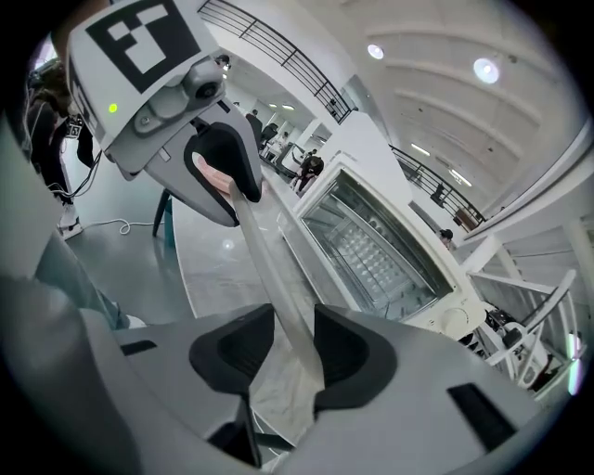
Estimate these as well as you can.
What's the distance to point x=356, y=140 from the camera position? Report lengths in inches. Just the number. 132.8
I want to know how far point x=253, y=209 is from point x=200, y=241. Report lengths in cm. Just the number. 22.0
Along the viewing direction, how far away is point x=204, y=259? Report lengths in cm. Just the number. 21.4
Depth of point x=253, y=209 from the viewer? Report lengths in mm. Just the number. 422
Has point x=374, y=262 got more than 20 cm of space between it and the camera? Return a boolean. True
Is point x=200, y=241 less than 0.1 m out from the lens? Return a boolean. False
